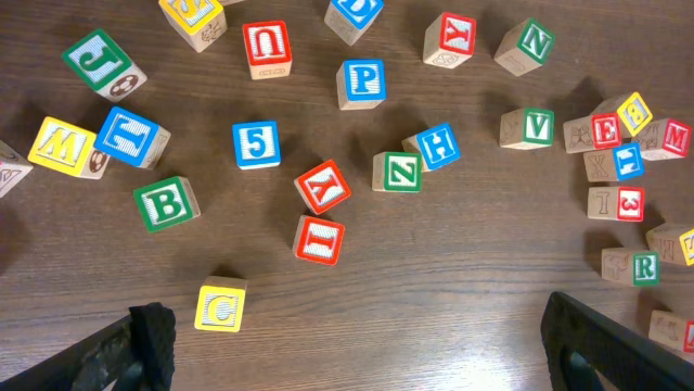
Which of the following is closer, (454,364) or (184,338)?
(184,338)

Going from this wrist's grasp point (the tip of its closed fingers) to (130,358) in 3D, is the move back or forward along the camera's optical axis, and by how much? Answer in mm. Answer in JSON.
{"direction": "back", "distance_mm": 19}

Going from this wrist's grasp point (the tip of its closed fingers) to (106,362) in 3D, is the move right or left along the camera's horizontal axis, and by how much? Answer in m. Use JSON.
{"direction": "left", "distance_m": 0.047}

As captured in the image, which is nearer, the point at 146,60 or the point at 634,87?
the point at 146,60

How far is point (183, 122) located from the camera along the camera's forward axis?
0.861 feet

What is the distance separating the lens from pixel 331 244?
0.842 feet

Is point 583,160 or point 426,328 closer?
point 426,328

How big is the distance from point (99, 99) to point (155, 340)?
235 millimetres

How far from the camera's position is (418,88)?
304mm

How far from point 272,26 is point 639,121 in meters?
0.33

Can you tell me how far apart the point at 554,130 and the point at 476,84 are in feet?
0.30

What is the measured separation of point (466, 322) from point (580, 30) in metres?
0.30

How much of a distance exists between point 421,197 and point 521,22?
0.19m

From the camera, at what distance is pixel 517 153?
32.6 centimetres

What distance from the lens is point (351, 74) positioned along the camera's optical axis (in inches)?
10.19

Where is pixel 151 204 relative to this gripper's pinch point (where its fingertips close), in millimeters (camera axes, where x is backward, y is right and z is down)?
(-135, -128, -28)

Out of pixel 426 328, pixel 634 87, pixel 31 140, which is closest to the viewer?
pixel 31 140

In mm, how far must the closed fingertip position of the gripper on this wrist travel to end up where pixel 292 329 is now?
204

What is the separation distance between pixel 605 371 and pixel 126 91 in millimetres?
296

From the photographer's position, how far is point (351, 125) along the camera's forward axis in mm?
291

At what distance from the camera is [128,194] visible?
0.835 feet

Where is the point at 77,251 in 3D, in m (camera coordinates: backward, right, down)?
(-0.247, -0.191, 0.039)

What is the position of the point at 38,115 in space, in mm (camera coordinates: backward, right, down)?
(-242, -214, -56)

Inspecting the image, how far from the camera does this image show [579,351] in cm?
7.7

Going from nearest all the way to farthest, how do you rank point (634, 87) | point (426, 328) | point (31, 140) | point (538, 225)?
point (31, 140)
point (426, 328)
point (538, 225)
point (634, 87)

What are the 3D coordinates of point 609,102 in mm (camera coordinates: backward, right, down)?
(-333, 251, -89)

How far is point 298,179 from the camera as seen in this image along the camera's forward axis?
25.1cm
